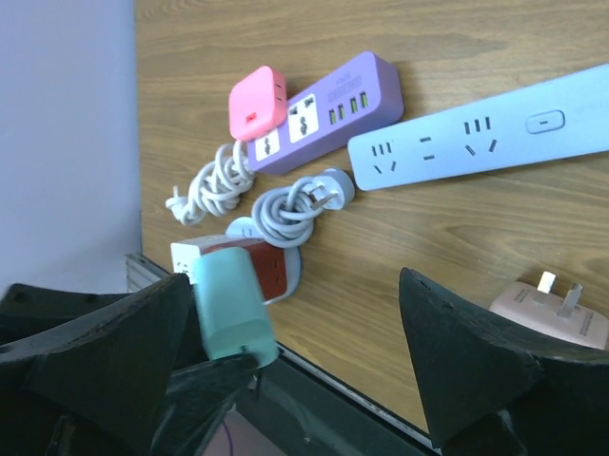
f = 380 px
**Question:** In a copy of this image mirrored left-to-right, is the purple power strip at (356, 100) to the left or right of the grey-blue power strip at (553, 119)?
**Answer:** Right.

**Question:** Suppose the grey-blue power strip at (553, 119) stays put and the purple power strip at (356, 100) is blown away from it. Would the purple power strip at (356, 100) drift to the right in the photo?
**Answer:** No.

